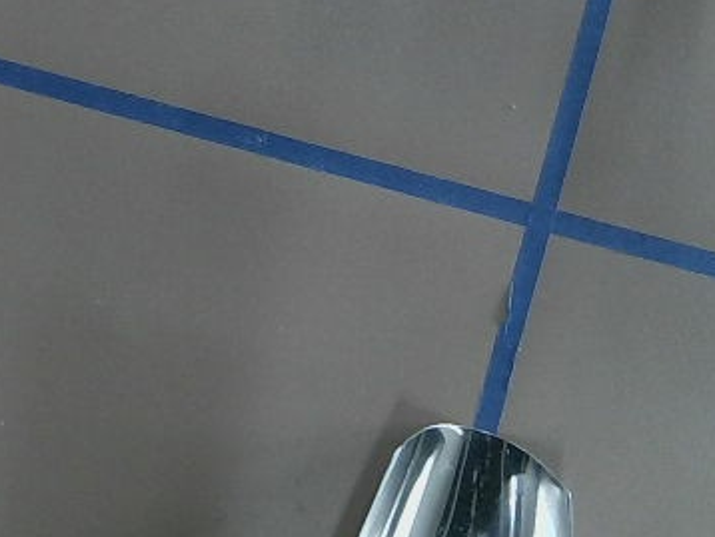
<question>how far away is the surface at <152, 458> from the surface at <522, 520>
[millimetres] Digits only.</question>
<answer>146</answer>
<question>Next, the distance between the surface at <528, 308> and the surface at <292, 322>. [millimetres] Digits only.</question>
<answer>96</answer>
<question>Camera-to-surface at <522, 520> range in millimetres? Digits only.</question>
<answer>356</answer>
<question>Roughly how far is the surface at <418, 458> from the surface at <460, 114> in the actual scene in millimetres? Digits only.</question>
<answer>139</answer>
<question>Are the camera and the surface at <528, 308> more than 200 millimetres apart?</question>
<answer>yes</answer>
